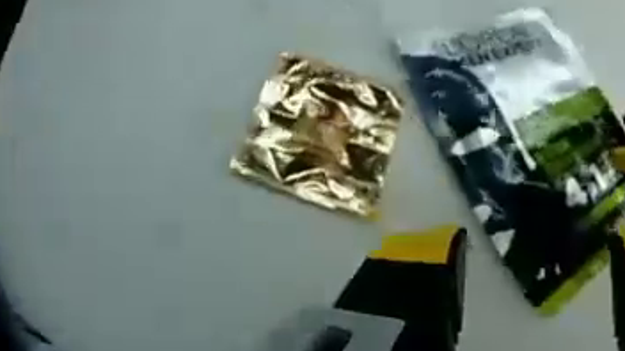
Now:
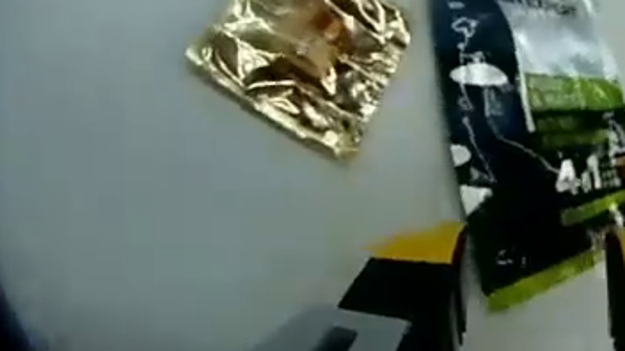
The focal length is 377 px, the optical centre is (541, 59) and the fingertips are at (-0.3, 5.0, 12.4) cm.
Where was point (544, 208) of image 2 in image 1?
[561, 223]
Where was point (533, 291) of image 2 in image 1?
[572, 291]
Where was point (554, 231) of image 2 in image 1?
[575, 238]
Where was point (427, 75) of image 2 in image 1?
[422, 137]
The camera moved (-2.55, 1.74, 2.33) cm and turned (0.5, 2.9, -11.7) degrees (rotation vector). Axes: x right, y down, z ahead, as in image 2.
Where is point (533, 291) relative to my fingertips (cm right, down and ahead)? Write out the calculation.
Same point in image 1: (572, 291)
Lens distortion: too large to triangulate
Depth ≈ 13.1 cm
Right of the camera ≈ -0.3 cm
Down from the camera ≈ 9.4 cm
Offset = (right, down, depth) - fingertips = (-0.3, 9.4, 13.1) - (-0.3, 5.0, 12.4) = (0.0, 4.4, 0.7) cm
Between the fingers? no
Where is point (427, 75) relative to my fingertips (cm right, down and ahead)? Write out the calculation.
Same point in image 1: (422, 137)
Lens distortion: too large to triangulate
Depth ≈ 13.5 cm
Right of the camera ≈ -4.3 cm
Down from the camera ≈ 0.6 cm
Offset = (right, down, depth) - fingertips = (-4.3, 0.6, 13.5) - (-0.3, 5.0, 12.4) = (-4.0, -4.4, 1.1) cm
Between the fingers? no
